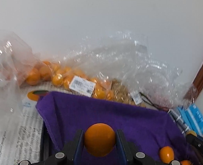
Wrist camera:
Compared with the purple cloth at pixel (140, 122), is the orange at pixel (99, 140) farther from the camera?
no

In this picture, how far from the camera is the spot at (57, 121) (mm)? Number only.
163

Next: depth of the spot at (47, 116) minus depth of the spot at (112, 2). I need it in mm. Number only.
-150

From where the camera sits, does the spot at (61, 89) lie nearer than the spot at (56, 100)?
no

